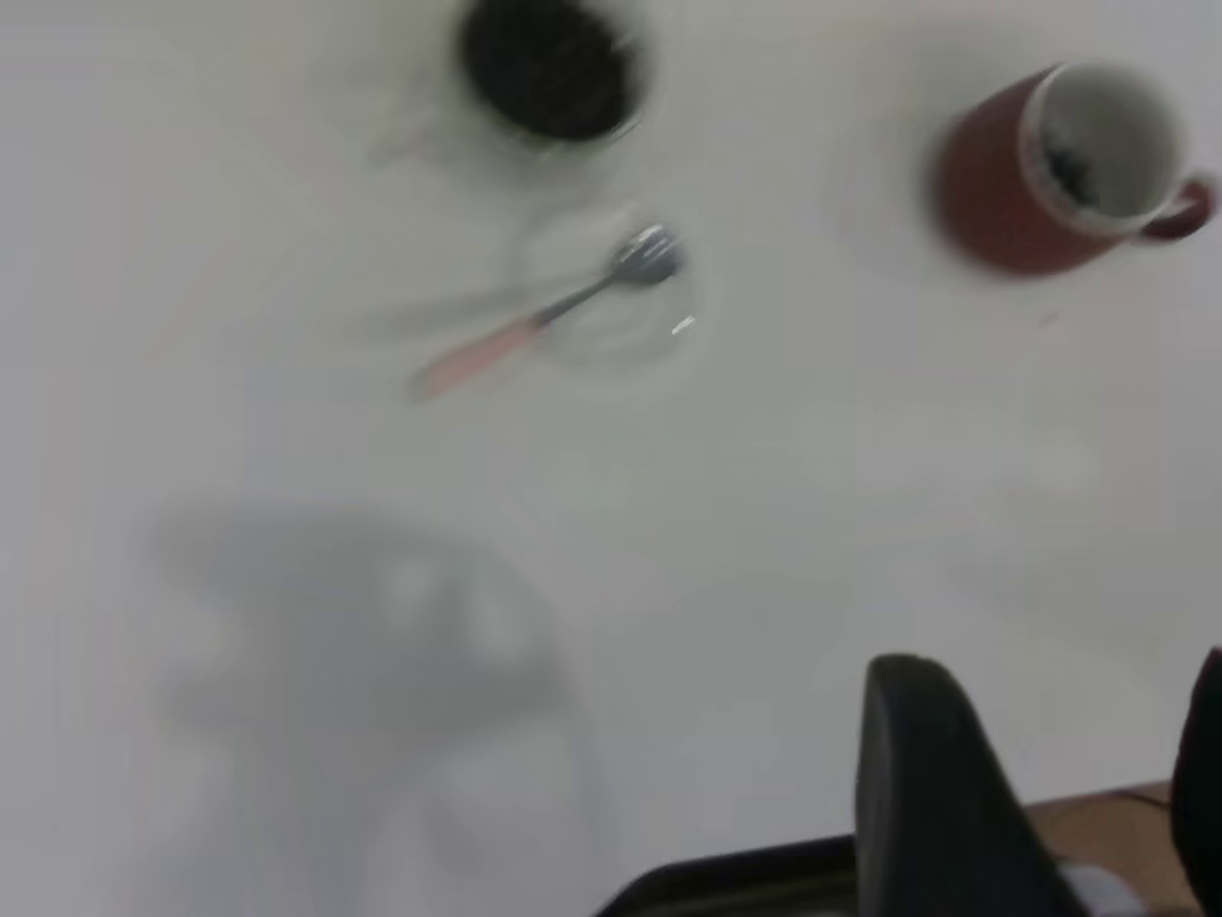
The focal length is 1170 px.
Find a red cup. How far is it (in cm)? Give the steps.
Location: (1041, 170)
Endpoints: (1042, 71), (1091, 258)
Apparent size = sqrt((1091 - 1042)^2 + (258 - 71)^2) = 193 px
Actual size: about 8.8 cm
Distance from the camera = focal length * actual size / apparent size = 1170 * 8.8 / 193 = 53.3 cm
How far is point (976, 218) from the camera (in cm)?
55.8
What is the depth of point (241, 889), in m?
0.51
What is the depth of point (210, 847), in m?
0.51
